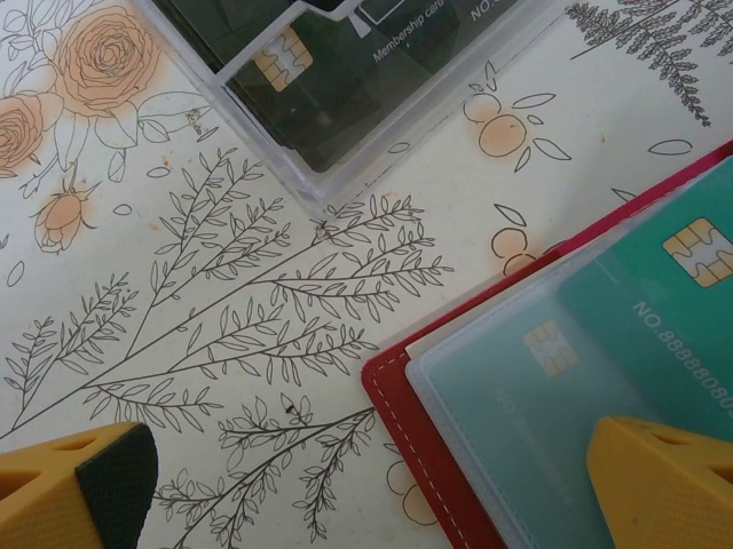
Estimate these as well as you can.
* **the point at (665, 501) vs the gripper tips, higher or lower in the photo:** lower
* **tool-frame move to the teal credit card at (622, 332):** 5.5 centimeters right / 1.8 centimeters up / 1.4 centimeters forward
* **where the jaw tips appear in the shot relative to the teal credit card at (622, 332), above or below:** below
